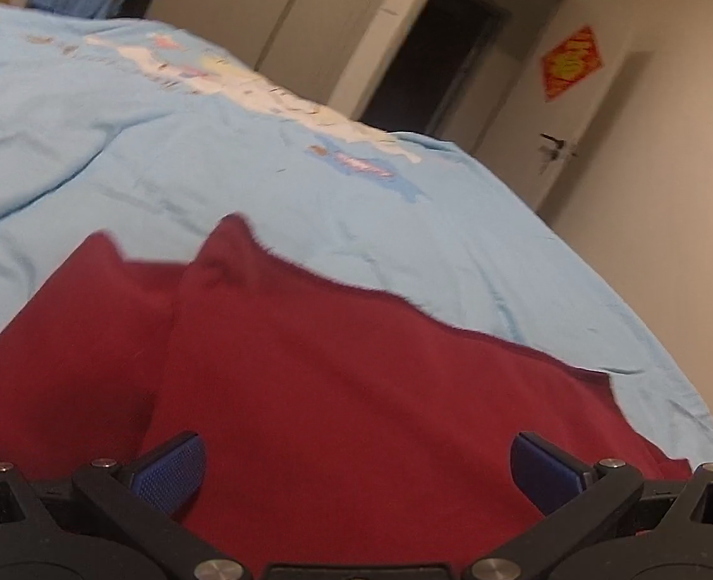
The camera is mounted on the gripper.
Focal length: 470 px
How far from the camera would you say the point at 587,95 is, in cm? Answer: 211.7 cm
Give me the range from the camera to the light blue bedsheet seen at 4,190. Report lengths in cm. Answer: 22.3 cm
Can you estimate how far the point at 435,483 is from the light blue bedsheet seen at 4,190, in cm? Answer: 29.2 cm
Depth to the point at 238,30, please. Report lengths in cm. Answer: 251.4 cm
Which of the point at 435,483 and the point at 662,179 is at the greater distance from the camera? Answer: the point at 662,179
